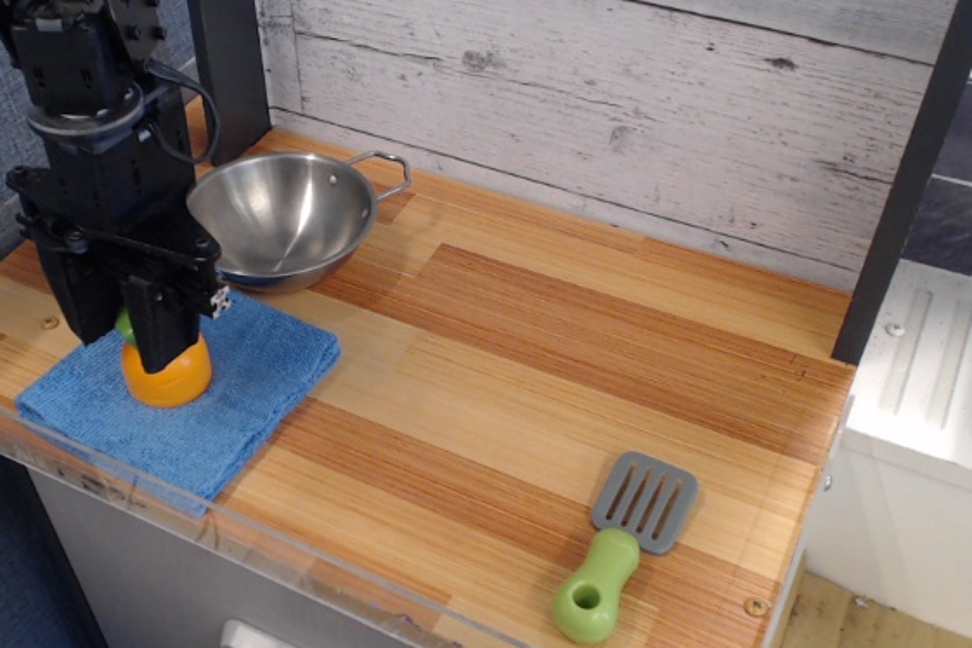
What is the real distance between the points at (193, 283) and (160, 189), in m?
0.038
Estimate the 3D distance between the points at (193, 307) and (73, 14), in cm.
11.1
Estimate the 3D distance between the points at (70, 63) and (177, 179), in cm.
6.9
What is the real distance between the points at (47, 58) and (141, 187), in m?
0.059
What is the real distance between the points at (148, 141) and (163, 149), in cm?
1.0
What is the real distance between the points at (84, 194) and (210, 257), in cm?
5.2
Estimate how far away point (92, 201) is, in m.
0.380
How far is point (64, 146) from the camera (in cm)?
36.9
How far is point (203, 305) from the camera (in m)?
0.392
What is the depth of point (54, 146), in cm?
37.2
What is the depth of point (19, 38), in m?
0.342
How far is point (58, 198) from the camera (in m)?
0.403
